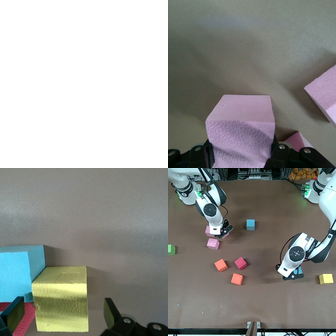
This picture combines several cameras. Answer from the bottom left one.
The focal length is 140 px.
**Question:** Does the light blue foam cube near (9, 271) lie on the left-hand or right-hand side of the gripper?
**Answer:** Left.

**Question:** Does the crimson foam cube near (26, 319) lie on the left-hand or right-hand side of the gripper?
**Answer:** Left.

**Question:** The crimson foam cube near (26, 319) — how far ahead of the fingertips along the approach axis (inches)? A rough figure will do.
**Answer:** 1in.

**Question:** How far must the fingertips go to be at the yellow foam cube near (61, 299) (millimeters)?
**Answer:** 24mm.

